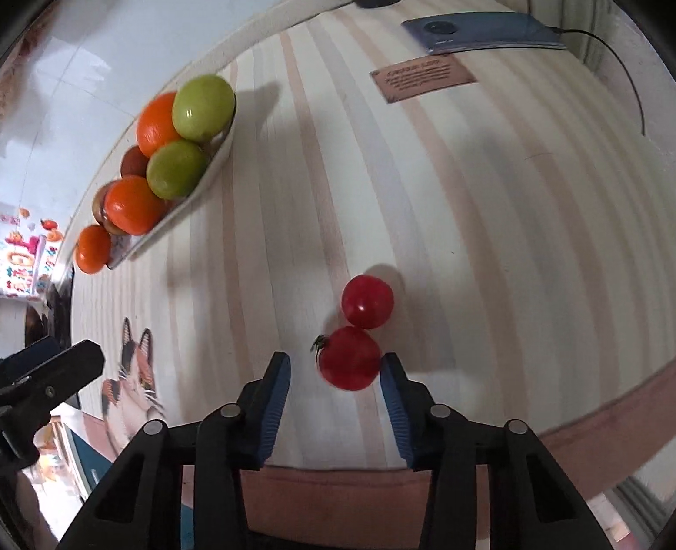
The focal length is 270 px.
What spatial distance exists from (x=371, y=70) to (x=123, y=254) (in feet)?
1.077

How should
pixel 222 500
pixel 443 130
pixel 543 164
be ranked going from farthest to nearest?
pixel 443 130, pixel 543 164, pixel 222 500

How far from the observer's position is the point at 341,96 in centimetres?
18.0

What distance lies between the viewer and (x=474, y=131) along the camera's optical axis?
5.36 inches

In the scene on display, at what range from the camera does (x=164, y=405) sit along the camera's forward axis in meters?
0.200

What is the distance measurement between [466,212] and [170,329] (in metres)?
0.250

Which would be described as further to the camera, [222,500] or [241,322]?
[241,322]

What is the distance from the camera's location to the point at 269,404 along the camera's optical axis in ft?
0.267

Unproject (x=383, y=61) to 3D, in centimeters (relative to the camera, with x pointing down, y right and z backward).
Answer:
(-18.3, 3.9, -17.3)

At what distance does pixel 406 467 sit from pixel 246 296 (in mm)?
148

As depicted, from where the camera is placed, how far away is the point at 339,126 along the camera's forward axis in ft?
0.572

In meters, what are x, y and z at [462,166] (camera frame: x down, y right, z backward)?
(-0.064, 0.072, -0.136)

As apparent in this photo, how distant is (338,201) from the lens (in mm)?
163

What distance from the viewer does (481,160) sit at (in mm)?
132

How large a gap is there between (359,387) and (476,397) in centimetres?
6.1

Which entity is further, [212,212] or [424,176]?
[212,212]

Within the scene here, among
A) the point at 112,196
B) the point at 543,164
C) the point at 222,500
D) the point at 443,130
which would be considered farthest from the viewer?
the point at 112,196

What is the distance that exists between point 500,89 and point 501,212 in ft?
0.344

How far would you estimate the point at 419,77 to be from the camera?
0.157 m

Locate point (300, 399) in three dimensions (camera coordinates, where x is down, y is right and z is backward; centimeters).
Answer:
(7.4, -2.3, -14.8)

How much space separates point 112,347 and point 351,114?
40.2 centimetres

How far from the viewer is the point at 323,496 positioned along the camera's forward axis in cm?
12.9

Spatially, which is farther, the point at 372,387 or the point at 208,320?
the point at 208,320
